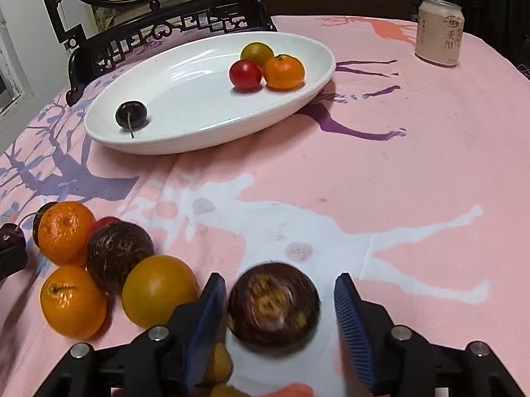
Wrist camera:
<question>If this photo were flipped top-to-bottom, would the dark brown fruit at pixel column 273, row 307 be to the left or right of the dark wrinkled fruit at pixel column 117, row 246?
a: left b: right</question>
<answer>b</answer>
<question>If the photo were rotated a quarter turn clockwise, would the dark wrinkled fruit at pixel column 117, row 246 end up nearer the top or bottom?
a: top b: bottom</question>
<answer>a</answer>
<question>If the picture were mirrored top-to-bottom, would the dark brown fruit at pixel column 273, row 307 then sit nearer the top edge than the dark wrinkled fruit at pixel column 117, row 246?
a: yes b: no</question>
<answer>a</answer>
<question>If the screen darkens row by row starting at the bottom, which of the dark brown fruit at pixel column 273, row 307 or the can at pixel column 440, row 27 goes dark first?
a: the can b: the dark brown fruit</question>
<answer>b</answer>
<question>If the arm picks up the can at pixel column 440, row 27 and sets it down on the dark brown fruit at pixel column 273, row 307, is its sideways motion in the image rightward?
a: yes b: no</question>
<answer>b</answer>
